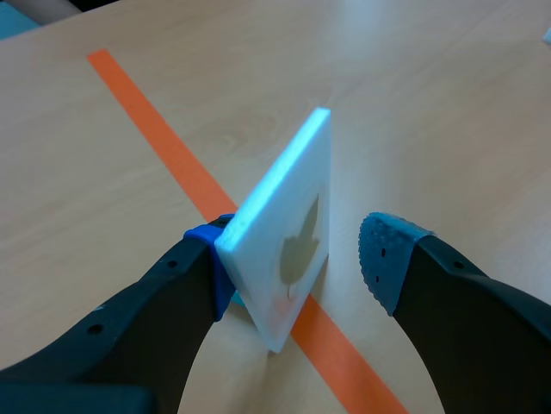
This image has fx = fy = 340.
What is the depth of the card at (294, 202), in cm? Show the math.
Real size ≈ 7.3 cm
Opposite edges: (244, 303), (331, 129)
Size in pixels = sqrt((331 - 244)^2 + (303 - 129)^2) = 195 px
Depth = focal length * real size / size in pixels = 340 * 7.3 / 195 = 12.7 cm
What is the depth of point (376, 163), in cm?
22.0
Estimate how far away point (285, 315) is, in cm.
15.1
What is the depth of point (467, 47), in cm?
29.1
